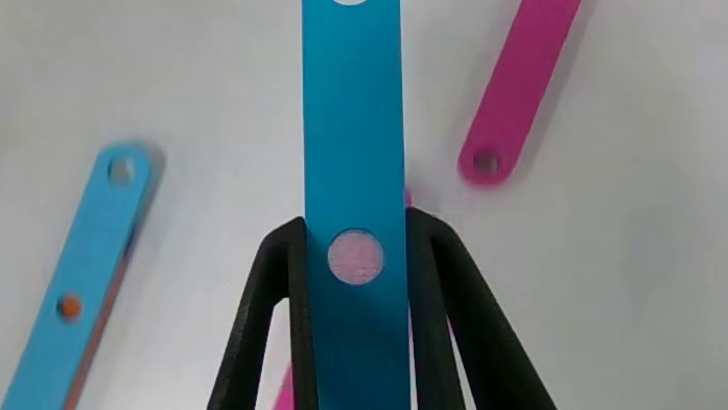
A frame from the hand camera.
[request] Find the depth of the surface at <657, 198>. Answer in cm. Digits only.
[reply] 23.0
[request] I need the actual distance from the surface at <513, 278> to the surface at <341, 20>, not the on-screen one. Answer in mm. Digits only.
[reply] 123
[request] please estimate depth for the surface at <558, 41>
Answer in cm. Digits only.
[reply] 23.3
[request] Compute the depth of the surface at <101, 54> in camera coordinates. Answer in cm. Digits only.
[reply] 24.5
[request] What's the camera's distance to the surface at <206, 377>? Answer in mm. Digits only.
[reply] 226
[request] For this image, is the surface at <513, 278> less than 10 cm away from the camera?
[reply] no
